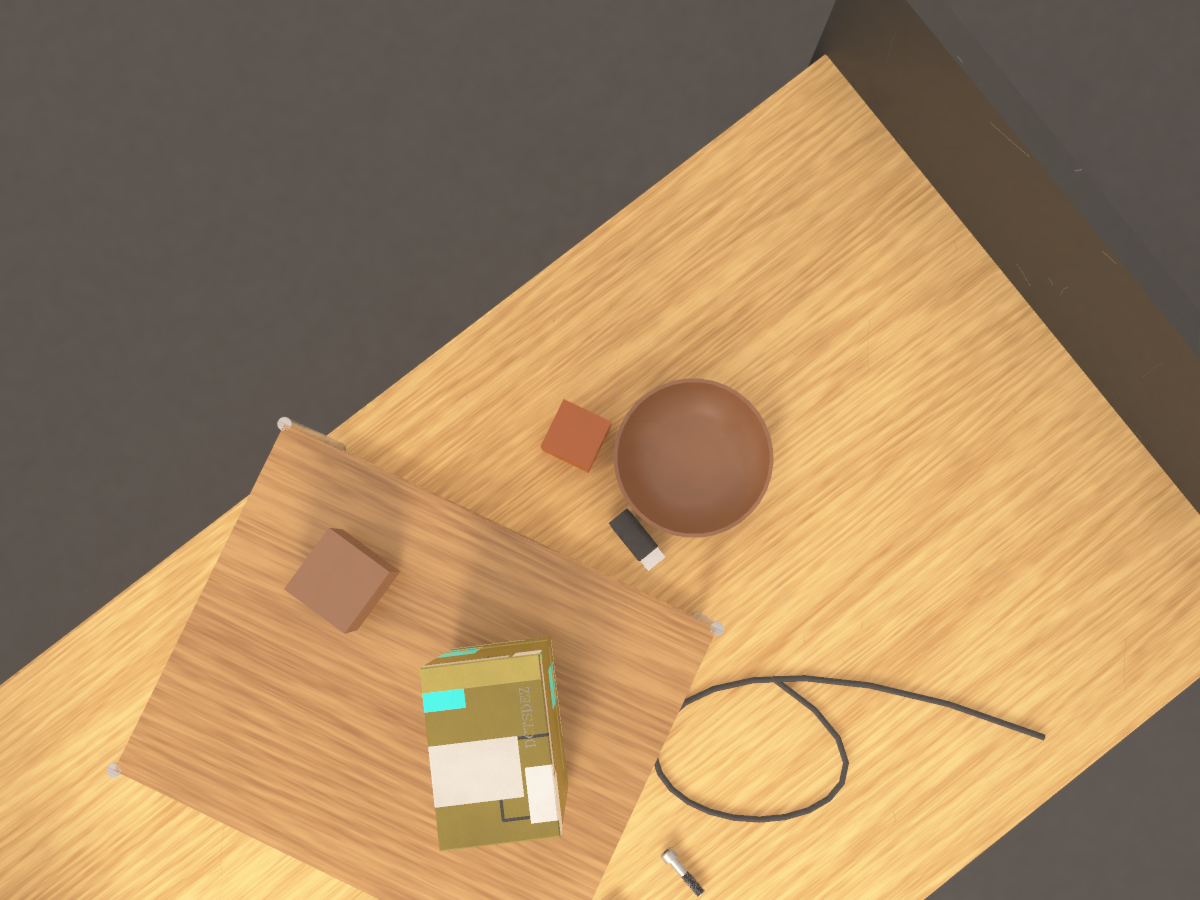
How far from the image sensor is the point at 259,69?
5.891 feet

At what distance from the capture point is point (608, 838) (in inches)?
34.67

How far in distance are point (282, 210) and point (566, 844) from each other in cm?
112.6

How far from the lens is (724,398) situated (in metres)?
1.078

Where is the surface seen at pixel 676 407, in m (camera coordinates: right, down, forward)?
(0.060, -0.033, 1.088)

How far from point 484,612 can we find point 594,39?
3.635ft

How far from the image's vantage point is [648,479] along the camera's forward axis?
1.087m

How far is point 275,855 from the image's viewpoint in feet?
3.512

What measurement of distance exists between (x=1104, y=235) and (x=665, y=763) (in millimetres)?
501

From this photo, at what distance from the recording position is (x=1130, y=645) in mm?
1083

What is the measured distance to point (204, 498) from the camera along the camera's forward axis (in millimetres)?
1751

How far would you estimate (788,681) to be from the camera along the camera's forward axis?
42.39 inches

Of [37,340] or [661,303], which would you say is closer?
[661,303]

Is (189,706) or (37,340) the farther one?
(37,340)

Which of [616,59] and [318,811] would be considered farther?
[616,59]

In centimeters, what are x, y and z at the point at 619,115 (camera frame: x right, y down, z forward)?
(2.5, -43.0, 179.0)

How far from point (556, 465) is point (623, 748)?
0.914 ft
